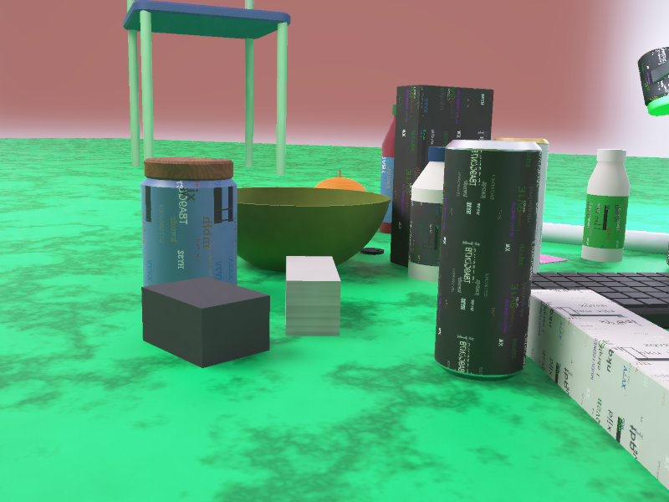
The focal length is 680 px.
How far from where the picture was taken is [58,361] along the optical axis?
39.9 centimetres

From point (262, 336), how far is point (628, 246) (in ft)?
1.863

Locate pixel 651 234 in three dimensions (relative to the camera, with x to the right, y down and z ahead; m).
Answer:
(0.379, -0.019, 0.808)

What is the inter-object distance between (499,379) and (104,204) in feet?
3.082

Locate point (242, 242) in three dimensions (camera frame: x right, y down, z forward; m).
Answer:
(-0.085, -0.008, 0.632)

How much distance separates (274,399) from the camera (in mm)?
351

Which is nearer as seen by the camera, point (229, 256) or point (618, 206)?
point (229, 256)

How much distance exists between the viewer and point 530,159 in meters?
0.363

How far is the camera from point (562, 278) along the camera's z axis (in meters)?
0.583

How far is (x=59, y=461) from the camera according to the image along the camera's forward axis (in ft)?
0.923

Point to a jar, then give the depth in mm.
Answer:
(189, 220), 524 mm

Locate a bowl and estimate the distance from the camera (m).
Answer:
(305, 223), 0.604 m

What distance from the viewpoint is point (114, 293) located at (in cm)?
56.2

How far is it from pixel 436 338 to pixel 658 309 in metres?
0.201

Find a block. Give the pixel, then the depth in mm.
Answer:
(312, 296), 453 mm

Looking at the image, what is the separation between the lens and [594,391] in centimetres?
33.5

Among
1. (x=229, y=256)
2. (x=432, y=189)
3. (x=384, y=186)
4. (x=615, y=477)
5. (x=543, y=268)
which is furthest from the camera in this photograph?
(x=384, y=186)

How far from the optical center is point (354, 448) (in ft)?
0.983

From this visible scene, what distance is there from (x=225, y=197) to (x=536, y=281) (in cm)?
26.6

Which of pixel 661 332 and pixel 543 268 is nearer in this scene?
pixel 661 332
